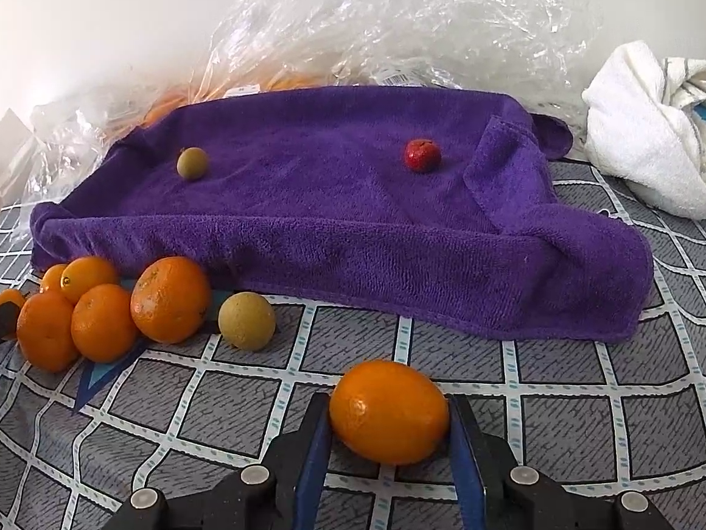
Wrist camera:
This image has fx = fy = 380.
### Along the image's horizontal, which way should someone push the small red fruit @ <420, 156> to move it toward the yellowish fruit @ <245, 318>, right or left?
left

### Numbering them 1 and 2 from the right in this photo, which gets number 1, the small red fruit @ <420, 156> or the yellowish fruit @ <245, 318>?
the small red fruit

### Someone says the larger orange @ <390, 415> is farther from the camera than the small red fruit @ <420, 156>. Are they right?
no

